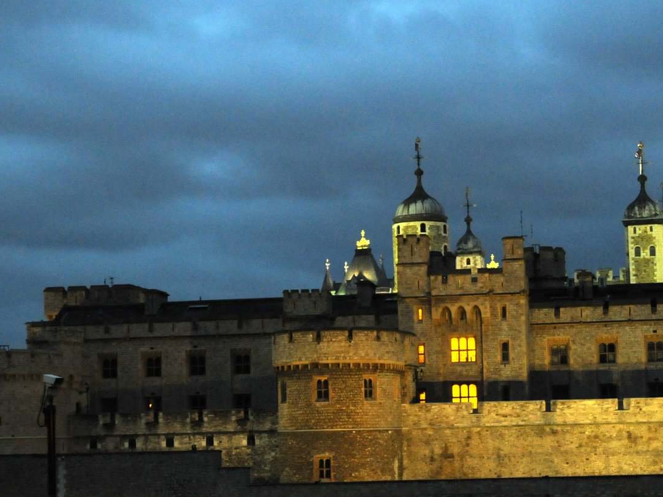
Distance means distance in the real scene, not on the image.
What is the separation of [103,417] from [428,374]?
1369 centimetres

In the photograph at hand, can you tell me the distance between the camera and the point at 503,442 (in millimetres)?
57205

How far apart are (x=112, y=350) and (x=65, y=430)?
8.45 meters

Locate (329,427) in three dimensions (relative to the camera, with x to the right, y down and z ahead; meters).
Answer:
(-0.06, 6.33, 54.31)

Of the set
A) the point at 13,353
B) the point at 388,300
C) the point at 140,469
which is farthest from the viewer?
the point at 388,300

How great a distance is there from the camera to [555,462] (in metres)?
56.9

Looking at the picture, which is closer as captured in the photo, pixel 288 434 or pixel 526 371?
pixel 288 434

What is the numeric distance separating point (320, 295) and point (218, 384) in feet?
20.6

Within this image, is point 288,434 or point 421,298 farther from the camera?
point 421,298

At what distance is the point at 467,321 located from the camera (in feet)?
214

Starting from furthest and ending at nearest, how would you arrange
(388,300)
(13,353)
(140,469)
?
1. (388,300)
2. (13,353)
3. (140,469)

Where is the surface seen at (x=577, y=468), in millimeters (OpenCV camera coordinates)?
(9183, 8212, 56841)

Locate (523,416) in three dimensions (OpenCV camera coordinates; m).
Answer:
(7.19, 6.31, 57.28)

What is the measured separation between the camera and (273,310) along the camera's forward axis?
2852 inches

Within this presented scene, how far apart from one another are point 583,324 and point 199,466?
2254cm

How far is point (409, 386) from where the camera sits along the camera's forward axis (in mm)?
57573

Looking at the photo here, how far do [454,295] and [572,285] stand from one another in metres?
12.0

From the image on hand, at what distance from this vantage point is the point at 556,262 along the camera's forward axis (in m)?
76.5

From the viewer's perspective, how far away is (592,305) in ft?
217

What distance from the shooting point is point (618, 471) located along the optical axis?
185 ft

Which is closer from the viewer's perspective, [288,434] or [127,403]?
[288,434]

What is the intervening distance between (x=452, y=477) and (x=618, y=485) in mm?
8540

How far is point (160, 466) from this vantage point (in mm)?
50220
